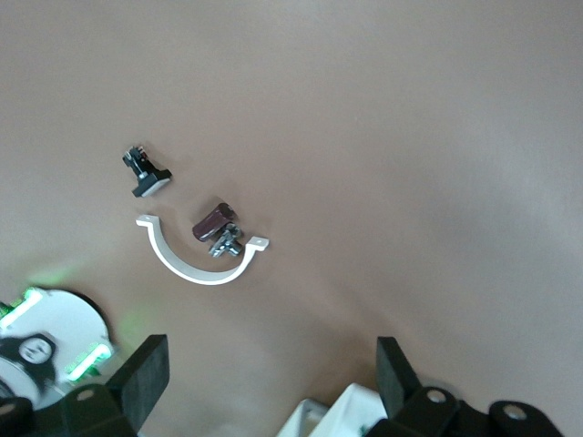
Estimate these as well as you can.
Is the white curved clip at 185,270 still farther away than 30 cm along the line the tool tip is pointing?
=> Yes
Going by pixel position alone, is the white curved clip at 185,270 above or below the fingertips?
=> Above
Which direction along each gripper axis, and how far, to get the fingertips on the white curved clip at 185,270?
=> Left: 16.1 cm, down: 4.8 cm and forward: 38.6 cm
